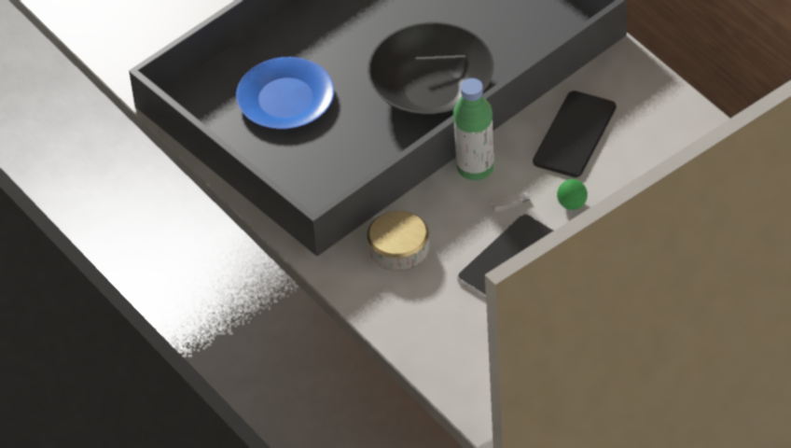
Where along the depth axis is the phone @ (575, 133), counting from the camera, in m?

4.46 m

Could you estimate how far the can @ (398, 240) is from the camera, in m?

4.32 m

Distance from the plate @ (284, 92) to the can @ (398, 240), in m?

0.35 m

I'd like the distance from the camera to the ball @ (572, 194). In m, please.

4.35 m

camera to the plate @ (284, 92) distance pls
In m, please.

4.55 m

